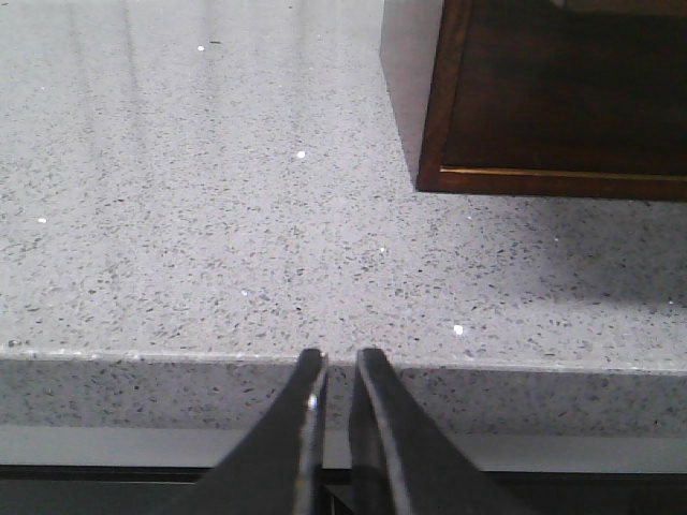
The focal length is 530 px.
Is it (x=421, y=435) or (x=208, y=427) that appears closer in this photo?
(x=421, y=435)

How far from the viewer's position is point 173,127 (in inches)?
13.22

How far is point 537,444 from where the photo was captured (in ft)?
0.658

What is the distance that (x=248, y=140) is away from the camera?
0.326m

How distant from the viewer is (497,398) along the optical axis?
0.187m

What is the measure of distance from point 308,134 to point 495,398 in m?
0.207

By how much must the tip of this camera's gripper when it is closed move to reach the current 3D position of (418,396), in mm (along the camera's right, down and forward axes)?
(26, 23, 70)

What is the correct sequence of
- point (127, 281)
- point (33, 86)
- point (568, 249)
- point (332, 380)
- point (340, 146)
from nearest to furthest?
1. point (332, 380)
2. point (127, 281)
3. point (568, 249)
4. point (340, 146)
5. point (33, 86)

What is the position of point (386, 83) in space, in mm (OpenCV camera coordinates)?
(34, -121, 419)

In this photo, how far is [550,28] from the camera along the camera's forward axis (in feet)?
0.764

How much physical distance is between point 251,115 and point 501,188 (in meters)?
0.176

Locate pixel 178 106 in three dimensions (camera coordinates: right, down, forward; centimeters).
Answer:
(-11.3, -8.9, 36.5)

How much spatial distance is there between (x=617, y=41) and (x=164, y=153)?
237mm

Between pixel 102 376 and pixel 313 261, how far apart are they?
0.091 metres

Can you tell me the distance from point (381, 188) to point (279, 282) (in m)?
0.093

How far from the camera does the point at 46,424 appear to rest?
19.3 cm

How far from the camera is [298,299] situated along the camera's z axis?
0.208 meters

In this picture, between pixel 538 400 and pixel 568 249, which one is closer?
pixel 538 400

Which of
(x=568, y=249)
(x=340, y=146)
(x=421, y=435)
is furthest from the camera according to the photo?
(x=340, y=146)

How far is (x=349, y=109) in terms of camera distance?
1.230 feet

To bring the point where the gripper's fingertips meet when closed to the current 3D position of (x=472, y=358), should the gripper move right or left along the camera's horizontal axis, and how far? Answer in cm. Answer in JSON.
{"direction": "right", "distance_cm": 4.6}

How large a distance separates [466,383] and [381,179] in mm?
137

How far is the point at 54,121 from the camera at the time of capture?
0.333m

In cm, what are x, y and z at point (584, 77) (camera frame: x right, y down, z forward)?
(11.0, -7.3, 24.5)

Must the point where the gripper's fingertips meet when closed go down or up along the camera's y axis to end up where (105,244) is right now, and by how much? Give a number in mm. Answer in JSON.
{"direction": "up", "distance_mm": 30}

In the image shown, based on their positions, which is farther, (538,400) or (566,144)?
(566,144)

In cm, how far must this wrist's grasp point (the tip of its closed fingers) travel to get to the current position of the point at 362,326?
8.1
